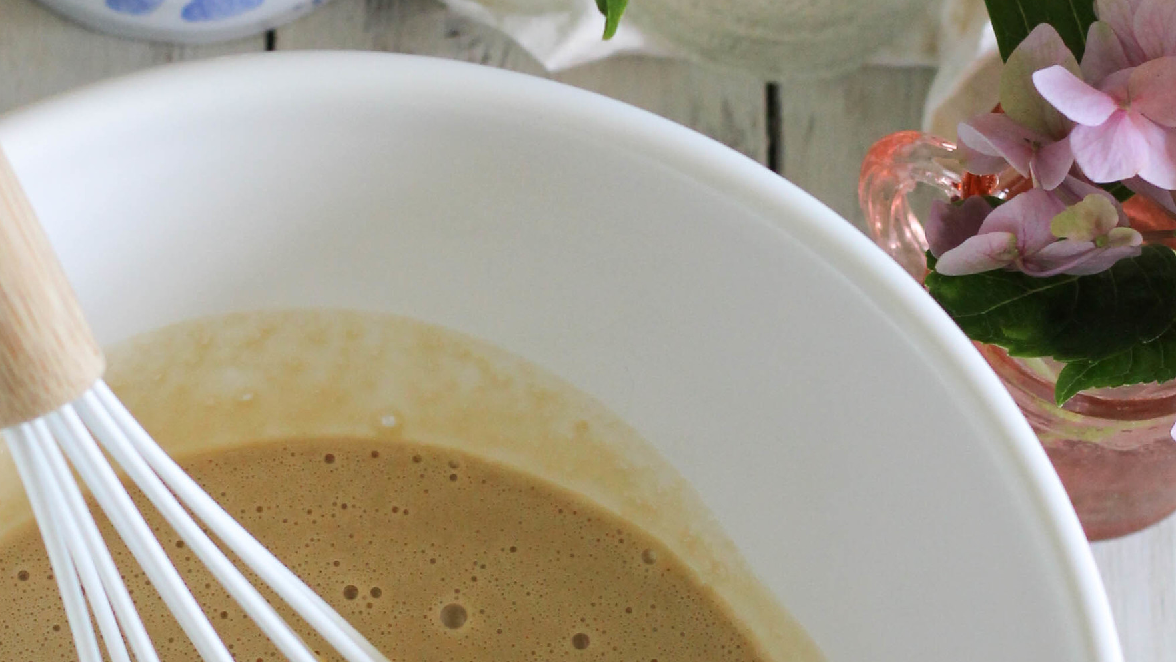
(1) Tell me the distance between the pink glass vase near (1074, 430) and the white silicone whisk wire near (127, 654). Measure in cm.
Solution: Estimated: 16.7 cm.
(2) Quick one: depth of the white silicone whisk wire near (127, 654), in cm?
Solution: I'd estimate 52.4 cm.
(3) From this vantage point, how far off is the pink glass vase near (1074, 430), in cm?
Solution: Close to 56.7 cm.
